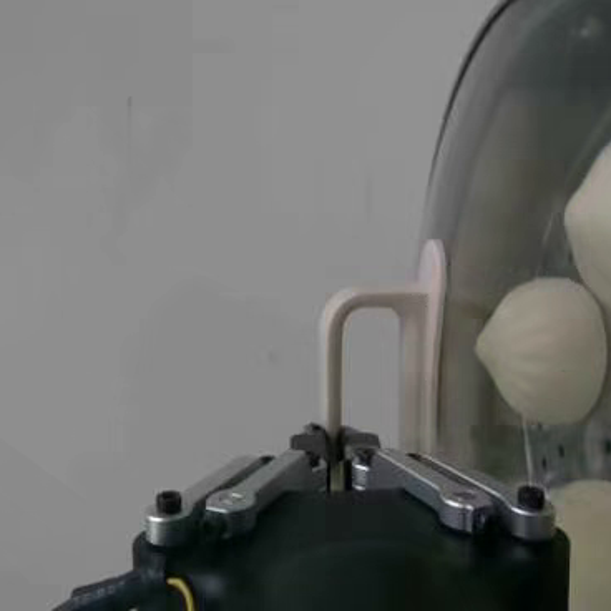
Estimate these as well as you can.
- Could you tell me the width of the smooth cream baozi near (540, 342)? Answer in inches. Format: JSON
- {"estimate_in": 2.4}
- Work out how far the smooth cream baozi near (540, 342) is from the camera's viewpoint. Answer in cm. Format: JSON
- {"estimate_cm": 27.0}
